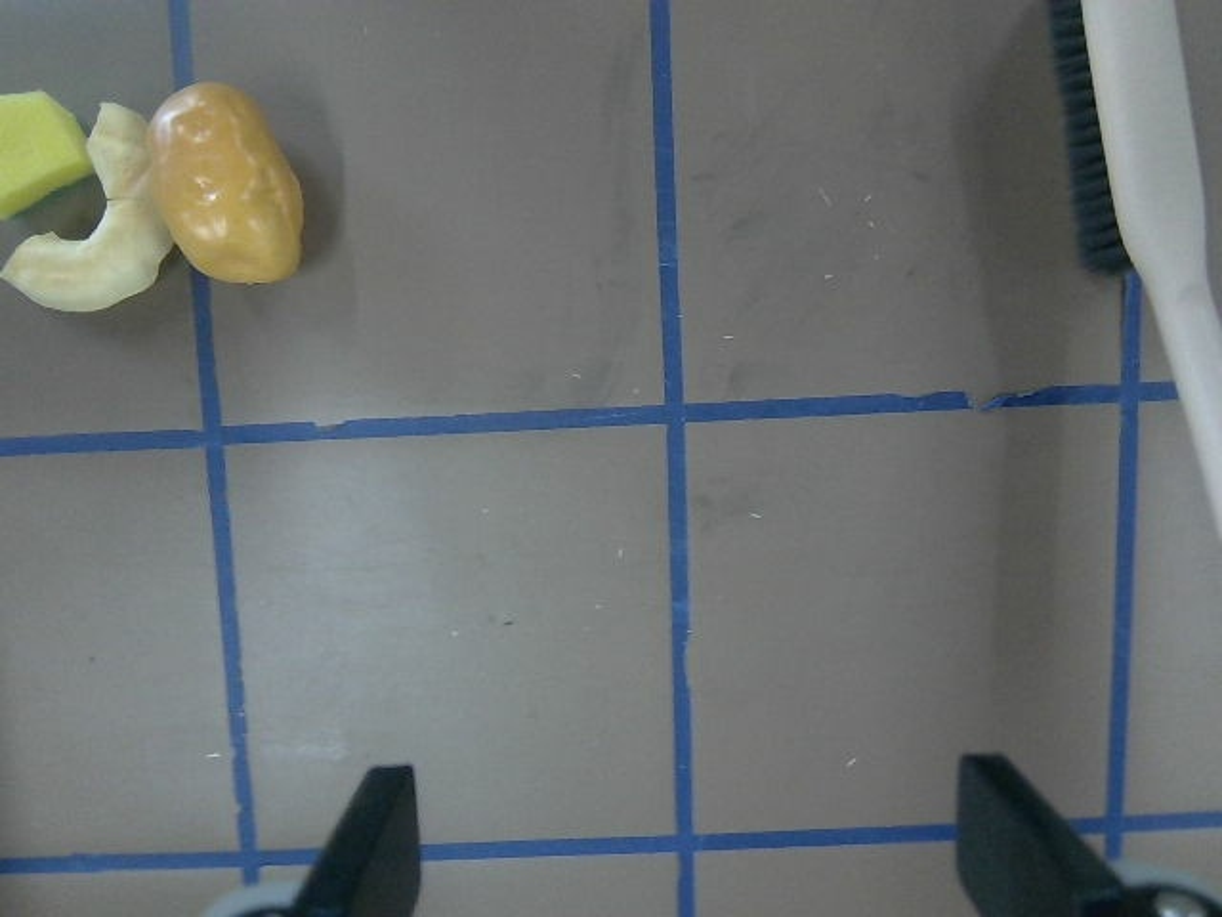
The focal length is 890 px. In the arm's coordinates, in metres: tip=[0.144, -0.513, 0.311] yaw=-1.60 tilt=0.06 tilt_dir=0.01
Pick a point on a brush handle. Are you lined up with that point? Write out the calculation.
Brush handle: at (1138, 75)
Where the gripper would land: (644, 541)
Offset right in the image ≈ 0.224 m
Offset up in the image ≈ 0.213 m
Image right, in the arm's axes = (cos(yaw), sin(yaw)) = (cos(-1.60), sin(-1.60)) = (-0.029, -1.000)
Image up, in the arm's axes = (-sin(yaw), cos(yaw)) = (1.000, -0.029)
Move = offset right × image right + offset up × image up = 0.224 × (-0.029, -1.000) + 0.213 × (1.000, -0.029) = (0.207, -0.230) m
New position = tip + move = (0.144, -0.513) + (0.207, -0.230) = (0.351, -0.743) m
Length of the move = √(0.207² + (-0.230)²) = 0.309 m
Lined up (within 0.02 m)? 0.309 ≥ 0.02, so no
